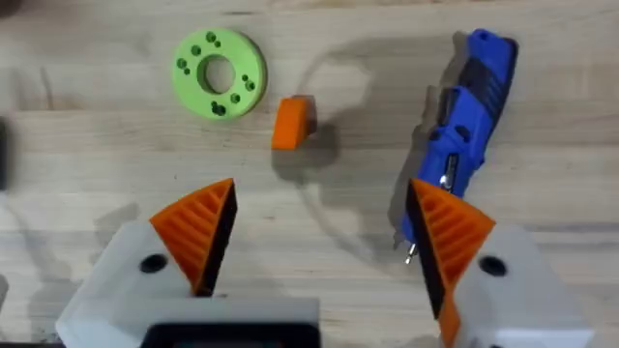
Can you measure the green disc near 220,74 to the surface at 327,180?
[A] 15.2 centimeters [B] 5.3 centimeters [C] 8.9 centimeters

A

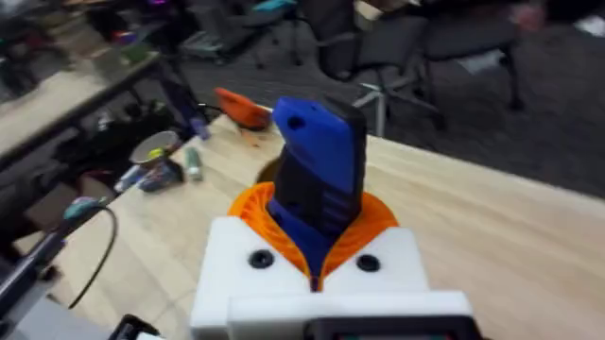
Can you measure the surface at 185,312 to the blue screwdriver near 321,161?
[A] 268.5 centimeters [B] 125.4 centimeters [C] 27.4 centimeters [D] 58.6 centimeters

D

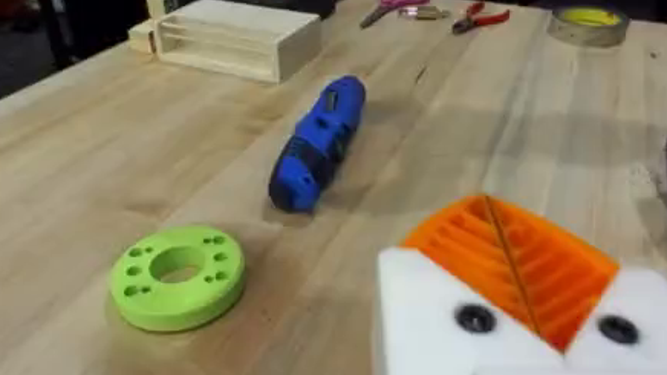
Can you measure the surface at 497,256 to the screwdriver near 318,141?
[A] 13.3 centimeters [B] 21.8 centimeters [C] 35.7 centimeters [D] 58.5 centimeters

C

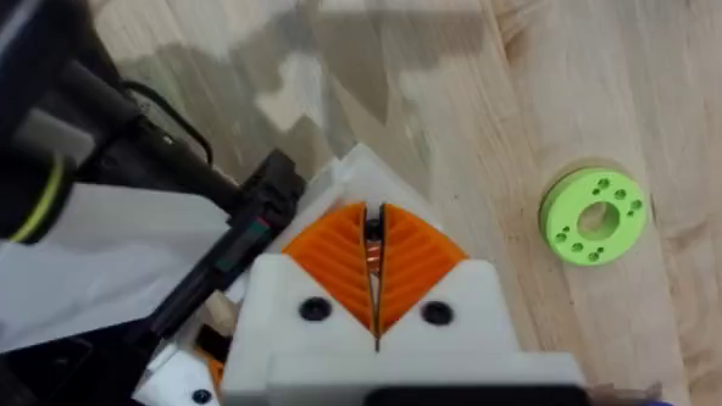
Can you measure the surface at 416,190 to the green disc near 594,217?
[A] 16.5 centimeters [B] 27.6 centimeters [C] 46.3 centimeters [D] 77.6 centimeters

A

